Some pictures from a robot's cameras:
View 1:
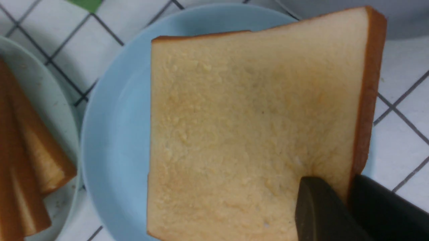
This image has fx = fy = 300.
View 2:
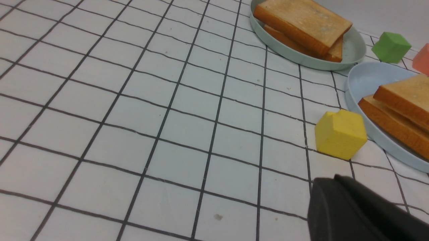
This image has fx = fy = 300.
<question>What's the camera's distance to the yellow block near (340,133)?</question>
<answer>Around 28.7 cm.</answer>
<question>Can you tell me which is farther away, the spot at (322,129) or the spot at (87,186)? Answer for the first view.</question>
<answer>That's the spot at (87,186).</answer>
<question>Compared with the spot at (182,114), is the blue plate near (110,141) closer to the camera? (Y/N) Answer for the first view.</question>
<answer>N</answer>
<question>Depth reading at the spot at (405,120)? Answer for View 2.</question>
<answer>Approximately 34.0 cm.</answer>
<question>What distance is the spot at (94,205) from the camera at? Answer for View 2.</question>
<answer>The spot at (94,205) sits about 21.2 cm away.</answer>
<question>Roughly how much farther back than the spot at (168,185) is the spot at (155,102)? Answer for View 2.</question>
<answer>It's 5.5 cm farther away.</answer>
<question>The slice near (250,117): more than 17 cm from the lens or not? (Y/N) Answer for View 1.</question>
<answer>N</answer>
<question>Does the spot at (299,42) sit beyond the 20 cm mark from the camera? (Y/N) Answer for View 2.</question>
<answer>Y</answer>
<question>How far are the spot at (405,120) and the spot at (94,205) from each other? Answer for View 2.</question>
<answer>Around 32.8 cm, point to point.</answer>
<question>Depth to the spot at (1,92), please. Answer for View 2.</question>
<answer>Roughly 25.3 cm.</answer>
